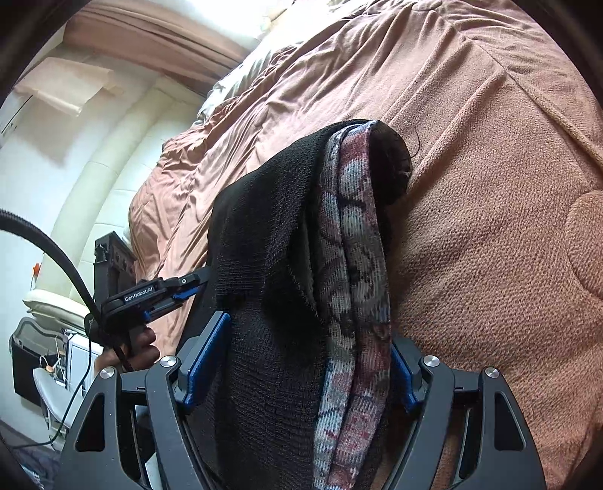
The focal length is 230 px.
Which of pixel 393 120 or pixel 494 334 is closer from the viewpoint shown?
pixel 494 334

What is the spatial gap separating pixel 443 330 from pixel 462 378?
0.107 feet

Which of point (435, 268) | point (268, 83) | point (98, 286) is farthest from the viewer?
point (268, 83)

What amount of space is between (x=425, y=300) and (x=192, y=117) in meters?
1.690

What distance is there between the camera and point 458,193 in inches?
4.21

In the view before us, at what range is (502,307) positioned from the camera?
74 millimetres

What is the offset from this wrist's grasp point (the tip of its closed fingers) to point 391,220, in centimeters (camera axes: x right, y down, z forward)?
(5.3, -5.9, 0.6)

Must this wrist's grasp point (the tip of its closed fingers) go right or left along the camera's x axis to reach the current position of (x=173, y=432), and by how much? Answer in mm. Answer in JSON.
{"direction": "left", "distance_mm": 33}

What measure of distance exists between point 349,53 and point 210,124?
0.658 meters

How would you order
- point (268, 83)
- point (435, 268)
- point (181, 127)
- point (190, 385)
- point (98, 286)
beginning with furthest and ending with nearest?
point (181, 127), point (268, 83), point (98, 286), point (435, 268), point (190, 385)

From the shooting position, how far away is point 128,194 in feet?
3.249

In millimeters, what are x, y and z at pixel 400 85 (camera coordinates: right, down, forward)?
(95, -163, 171)

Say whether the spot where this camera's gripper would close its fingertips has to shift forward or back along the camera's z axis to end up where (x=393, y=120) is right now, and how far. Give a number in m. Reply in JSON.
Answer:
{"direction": "forward", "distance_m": 0.032}

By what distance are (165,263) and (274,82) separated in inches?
19.92

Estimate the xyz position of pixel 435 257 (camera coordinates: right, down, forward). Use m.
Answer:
(0.067, 0.000, 0.107)

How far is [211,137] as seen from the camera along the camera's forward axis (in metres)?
0.623

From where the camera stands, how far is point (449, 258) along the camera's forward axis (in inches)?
4.00

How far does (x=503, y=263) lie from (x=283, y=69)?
0.541m

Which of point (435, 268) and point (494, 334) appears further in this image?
point (435, 268)

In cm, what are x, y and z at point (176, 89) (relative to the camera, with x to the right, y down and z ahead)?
(-85.7, -116.6, 119.4)

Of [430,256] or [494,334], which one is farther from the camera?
[430,256]

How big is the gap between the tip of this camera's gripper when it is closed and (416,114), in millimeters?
172

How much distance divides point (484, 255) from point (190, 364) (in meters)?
0.131

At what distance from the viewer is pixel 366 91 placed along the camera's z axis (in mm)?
204

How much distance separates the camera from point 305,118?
0.282 m

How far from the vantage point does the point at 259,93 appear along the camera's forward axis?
467 millimetres

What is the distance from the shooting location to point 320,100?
27.3 cm
